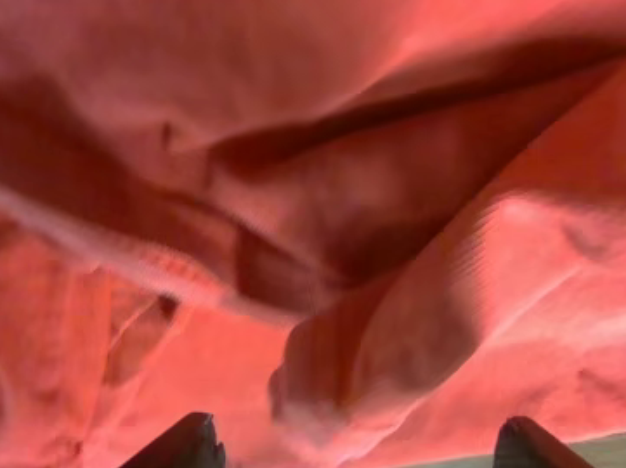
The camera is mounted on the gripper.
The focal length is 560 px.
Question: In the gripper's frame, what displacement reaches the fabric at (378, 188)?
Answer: Right by 0.4 centimeters, up by 3.4 centimeters, forward by 3.2 centimeters.

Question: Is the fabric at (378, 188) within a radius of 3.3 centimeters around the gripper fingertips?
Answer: No.

